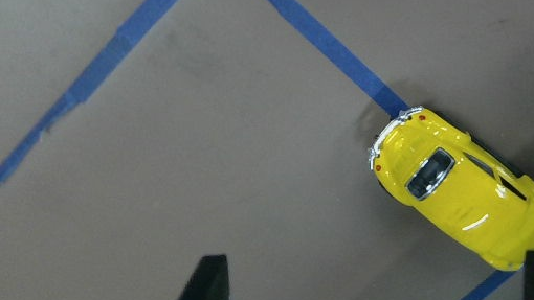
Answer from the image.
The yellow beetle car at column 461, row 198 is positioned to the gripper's right.
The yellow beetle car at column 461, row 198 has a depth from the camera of 0.225 m.
